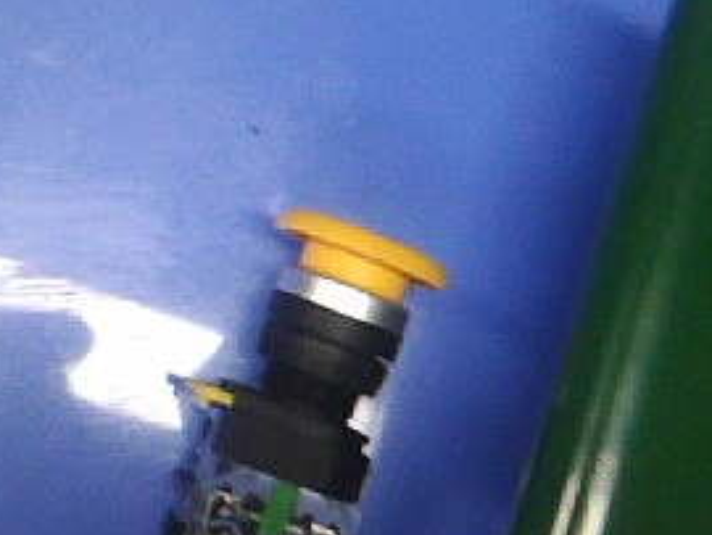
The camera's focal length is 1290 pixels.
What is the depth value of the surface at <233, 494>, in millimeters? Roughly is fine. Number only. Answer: 257
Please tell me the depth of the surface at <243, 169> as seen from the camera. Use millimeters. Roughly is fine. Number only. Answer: 291
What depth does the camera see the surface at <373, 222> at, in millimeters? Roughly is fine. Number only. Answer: 298
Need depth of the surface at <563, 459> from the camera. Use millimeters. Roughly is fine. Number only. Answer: 242
